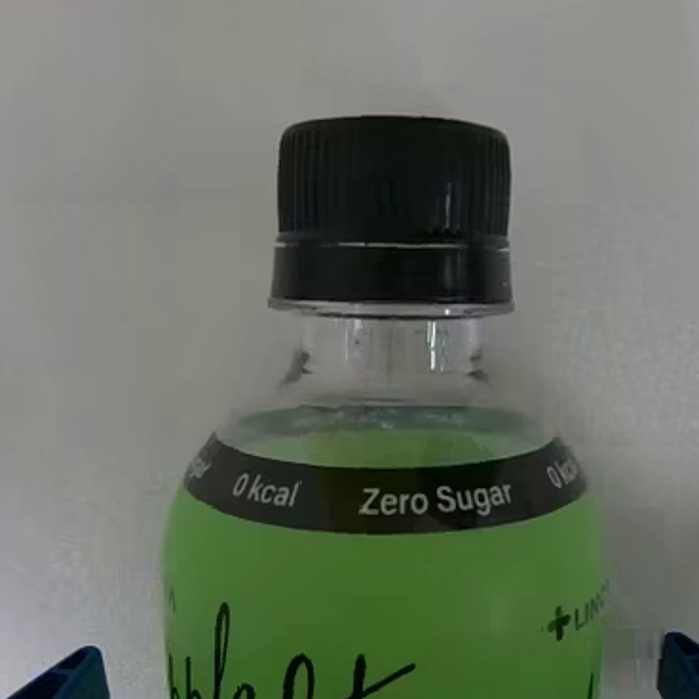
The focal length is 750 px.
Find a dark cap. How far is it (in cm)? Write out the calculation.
Location: (344, 207)
Edges: (279, 208), (507, 212)
Span in the image = √((507 − 279)² + (212 − 208)²) = 228 px
Real span ≈ 2.8 cm
Distance from the camera = focal length × real span / span in the image = 750 × 2.8 / 228 = 9.2 cm
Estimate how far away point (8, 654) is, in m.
0.154
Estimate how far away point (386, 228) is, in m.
0.086
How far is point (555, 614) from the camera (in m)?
0.086
